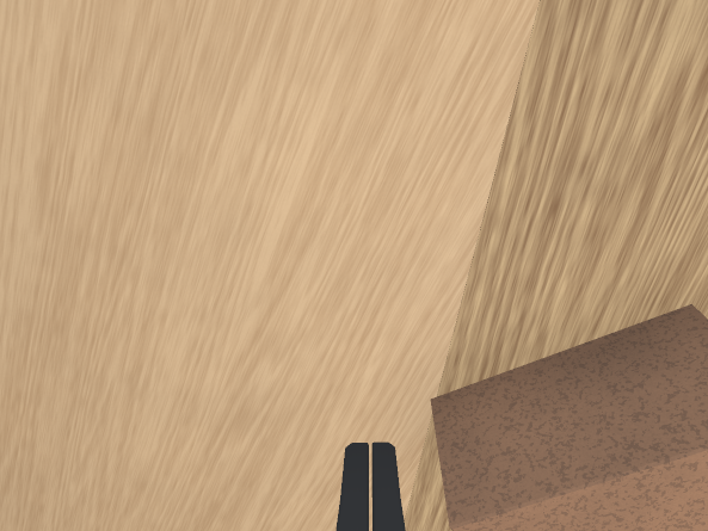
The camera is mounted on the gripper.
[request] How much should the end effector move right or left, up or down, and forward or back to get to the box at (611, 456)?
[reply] Right by 78 millimeters; down by 21 millimeters; forward by 16 millimeters
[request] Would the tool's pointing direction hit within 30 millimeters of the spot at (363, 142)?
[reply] No
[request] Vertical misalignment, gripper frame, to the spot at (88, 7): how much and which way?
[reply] Up by 107 millimeters
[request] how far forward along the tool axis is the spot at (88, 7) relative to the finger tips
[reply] Roughly 70 millimeters
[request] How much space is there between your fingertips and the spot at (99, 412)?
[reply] Roughly 150 millimeters
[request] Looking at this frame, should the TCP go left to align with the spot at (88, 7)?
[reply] Yes
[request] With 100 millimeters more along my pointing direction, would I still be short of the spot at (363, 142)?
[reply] No
